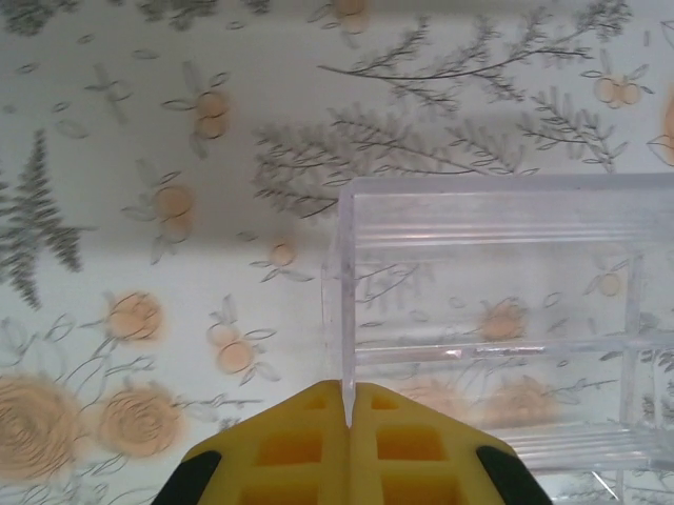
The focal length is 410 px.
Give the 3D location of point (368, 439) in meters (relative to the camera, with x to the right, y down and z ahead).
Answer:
(0.004, 0.030, 0.066)

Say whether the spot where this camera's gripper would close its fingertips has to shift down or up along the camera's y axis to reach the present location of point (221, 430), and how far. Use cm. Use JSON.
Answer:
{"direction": "down", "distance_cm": 3.3}

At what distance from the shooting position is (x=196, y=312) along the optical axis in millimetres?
150

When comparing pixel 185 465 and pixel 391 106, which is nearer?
pixel 185 465

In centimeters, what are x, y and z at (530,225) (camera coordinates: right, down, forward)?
(7.5, -1.1, 16.1)

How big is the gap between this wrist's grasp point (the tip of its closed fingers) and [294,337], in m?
0.064

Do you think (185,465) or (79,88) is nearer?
(185,465)

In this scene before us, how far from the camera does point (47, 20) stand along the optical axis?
0.446 ft

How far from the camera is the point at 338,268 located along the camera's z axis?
154mm

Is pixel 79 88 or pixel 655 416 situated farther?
pixel 655 416

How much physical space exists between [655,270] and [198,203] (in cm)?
18.5

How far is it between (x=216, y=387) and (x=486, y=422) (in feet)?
0.355

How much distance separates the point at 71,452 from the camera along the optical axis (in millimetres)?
150

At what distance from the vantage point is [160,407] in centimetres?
15.2

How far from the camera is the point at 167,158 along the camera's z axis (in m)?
0.144

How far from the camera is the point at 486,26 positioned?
0.152 metres

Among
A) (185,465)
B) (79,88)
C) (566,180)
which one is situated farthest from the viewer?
(566,180)

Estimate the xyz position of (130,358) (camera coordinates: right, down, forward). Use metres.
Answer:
(-0.077, 0.038, 0.149)

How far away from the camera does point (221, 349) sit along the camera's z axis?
15.2 centimetres

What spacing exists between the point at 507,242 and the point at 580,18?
0.296 ft

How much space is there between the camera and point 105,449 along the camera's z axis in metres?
0.151

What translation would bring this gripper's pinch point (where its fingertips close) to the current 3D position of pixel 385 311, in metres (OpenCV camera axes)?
(0.016, -0.012, 0.064)

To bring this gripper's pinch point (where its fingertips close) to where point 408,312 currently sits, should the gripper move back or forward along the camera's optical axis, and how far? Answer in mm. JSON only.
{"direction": "forward", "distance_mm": 65}

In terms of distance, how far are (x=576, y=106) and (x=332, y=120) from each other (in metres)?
0.096

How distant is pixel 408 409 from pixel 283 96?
0.379 feet

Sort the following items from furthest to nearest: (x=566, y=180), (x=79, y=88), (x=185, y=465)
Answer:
(x=566, y=180) → (x=79, y=88) → (x=185, y=465)

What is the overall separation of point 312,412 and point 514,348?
4.60 inches
